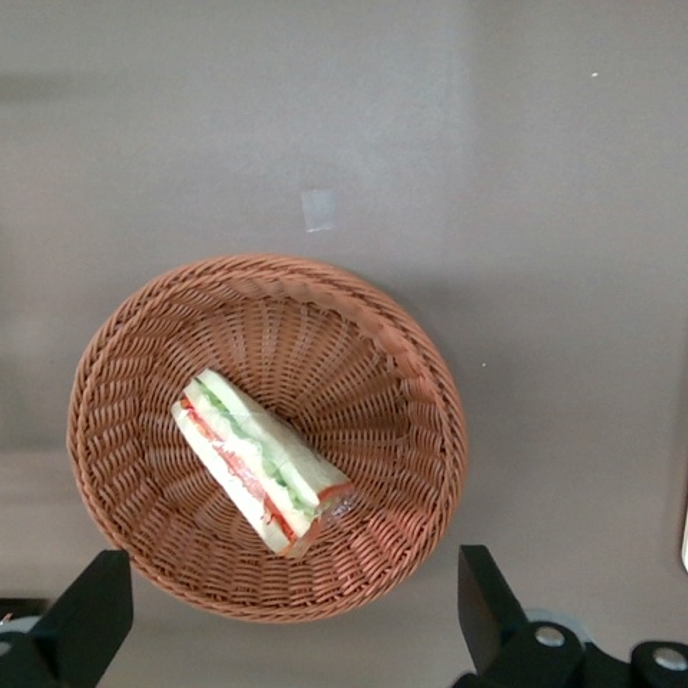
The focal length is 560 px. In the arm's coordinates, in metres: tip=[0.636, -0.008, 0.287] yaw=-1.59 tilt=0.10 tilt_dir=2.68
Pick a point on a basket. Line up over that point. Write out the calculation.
Basket: at (128, 360)
Going straight down, the gripper lands at: (330, 329)
Offset right in the image ~ -0.152 m
Offset up in the image ~ -0.020 m
Image right, in the arm's axes = (cos(yaw), sin(yaw)) = (cos(-1.59), sin(-1.59)) = (-0.019, -1.000)
Image up, in the arm's axes = (-sin(yaw), cos(yaw)) = (1.000, -0.019)
Move = offset right * image right + offset up * image up = -0.152 * (-0.019, -1.000) + (-0.020) * (1.000, -0.019) = (-0.017, 0.152) m
New position = tip + move = (0.636, -0.008) + (-0.017, 0.152) = (0.619, 0.144) m
Distance to move = sqrt((-0.017)**2 + 0.152**2) = 0.153 m
Lined up before the move (within 0.02 m)? 0.153 >= 0.02, so no
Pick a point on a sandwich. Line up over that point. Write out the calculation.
Sandwich: at (258, 460)
Going straight down, the gripper lands at: (330, 329)
Offset right in the image ~ -0.045 m
Offset up in the image ~ -0.072 m
Image right, in the arm's axes = (cos(yaw), sin(yaw)) = (cos(-1.59), sin(-1.59)) = (-0.019, -1.000)
Image up, in the arm's axes = (-sin(yaw), cos(yaw)) = (1.000, -0.019)
Move = offset right * image right + offset up * image up = -0.045 * (-0.019, -1.000) + (-0.072) * (1.000, -0.019) = (-0.071, 0.046) m
New position = tip + move = (0.636, -0.008) + (-0.071, 0.046) = (0.565, 0.038) m
Distance to move = sqrt((-0.071)**2 + 0.046**2) = 0.085 m
Lined up before the move (within 0.02 m)? 0.085 >= 0.02, so no
